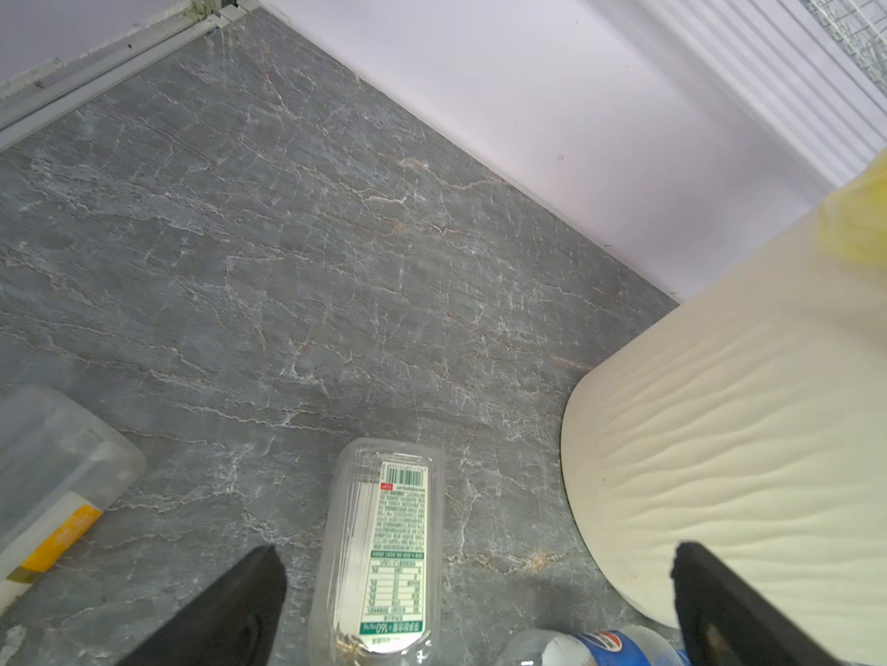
(1) Which side of the gripper, right or left, faces away from the yellow label at (86,515) in the camera image?
[1] left [2] right
Solution: [2]
(2) If I tell someone standing where the camera is to look left of the yellow label at (86,515) to find the green-white label at (394,607), is that correct advice?
[1] yes [2] no
Solution: [2]
